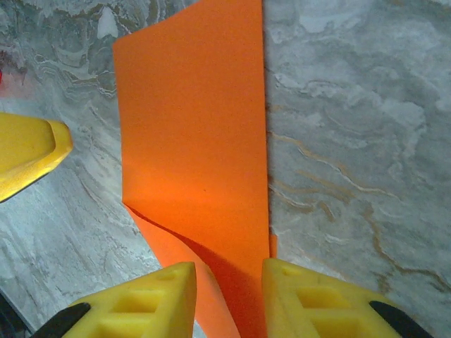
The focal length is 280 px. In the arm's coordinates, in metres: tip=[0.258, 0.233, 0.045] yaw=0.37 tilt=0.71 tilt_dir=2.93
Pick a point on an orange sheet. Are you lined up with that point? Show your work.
Orange sheet: at (190, 70)
Going straight down, the gripper lands at: (269, 247)
Error right in the picture: about -0.040 m
Error up in the picture: about 0.080 m
Picture right, in the arm's axes = (cos(yaw), sin(yaw)) = (cos(0.37), sin(0.37)) = (0.932, 0.362)
Picture up, in the arm's axes = (-sin(yaw), cos(yaw)) = (-0.362, 0.932)
Move = error right * picture right + error up * picture up = -0.040 * (0.932, 0.362) + 0.080 * (-0.362, 0.932) = (-0.066, 0.060) m
Target = tip + move = (0.258, 0.233) + (-0.066, 0.060) = (0.192, 0.293) m
Length of the move = sqrt((-0.066)^2 + 0.060^2) = 0.089 m
Lined up (within 0.02 m)? 0.089 >= 0.02, so no
